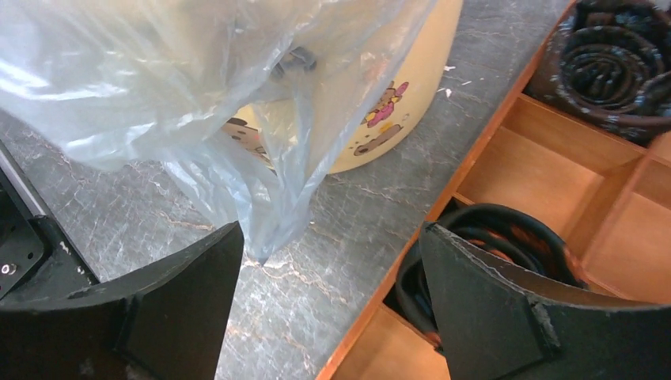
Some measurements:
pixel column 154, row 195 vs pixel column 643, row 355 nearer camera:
pixel column 643, row 355
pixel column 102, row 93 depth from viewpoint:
91 mm
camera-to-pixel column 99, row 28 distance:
78 mm
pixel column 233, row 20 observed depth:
90 mm
